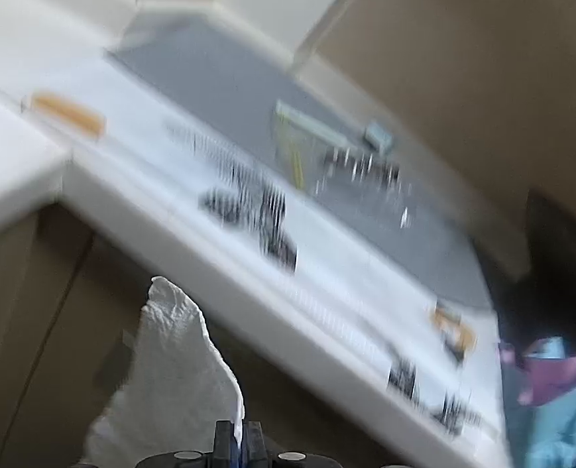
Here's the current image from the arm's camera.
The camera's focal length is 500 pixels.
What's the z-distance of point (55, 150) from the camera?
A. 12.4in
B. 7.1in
A
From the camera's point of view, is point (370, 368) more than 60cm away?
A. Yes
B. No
B
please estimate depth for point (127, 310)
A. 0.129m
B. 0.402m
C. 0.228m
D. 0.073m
B
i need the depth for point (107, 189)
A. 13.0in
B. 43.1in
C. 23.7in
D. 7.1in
A
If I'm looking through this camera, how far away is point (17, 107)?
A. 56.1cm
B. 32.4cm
B
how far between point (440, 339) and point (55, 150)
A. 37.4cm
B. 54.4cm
A
